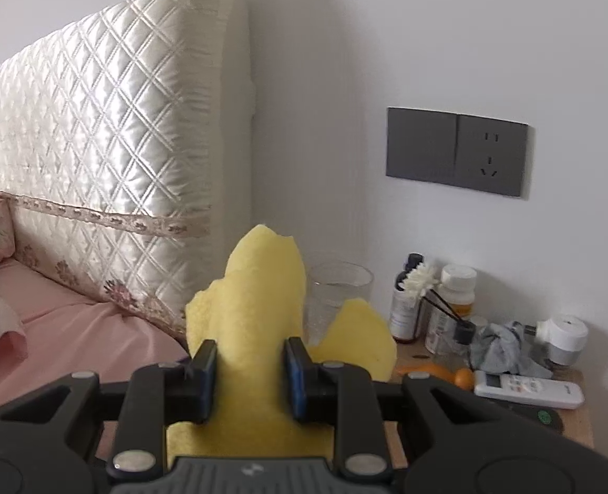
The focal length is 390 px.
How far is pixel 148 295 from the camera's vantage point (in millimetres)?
555

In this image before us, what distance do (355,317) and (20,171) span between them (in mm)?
818

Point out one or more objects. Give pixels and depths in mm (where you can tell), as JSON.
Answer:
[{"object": "crumpled grey rag", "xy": [501, 346], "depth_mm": 414}, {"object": "bed", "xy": [71, 329], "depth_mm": 493}, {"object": "white remote", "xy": [527, 388], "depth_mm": 384}, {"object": "grey socket panel", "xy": [459, 151], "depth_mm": 445}, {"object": "quilted cream headboard", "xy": [91, 138], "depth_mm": 531}, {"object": "ribbed glass", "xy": [338, 296]}]

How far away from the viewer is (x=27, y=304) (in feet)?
1.843

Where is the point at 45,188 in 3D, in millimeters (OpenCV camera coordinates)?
(-473, -112, 631)

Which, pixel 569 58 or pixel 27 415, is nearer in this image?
pixel 27 415

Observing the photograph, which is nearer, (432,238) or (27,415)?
(27,415)

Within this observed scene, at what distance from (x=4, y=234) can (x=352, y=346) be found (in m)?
0.889

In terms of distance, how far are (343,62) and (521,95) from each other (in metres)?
0.224

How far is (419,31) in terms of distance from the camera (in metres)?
0.419

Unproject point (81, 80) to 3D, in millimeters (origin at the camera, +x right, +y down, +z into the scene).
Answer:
(-338, -264, 520)

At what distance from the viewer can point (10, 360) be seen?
1.304 ft

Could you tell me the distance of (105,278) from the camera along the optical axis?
23.55 inches

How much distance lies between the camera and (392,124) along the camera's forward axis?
0.472m

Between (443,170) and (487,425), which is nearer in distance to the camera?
(487,425)

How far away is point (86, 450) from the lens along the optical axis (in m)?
0.063

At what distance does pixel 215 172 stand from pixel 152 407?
0.453 metres

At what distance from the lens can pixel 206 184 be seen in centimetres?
49.4
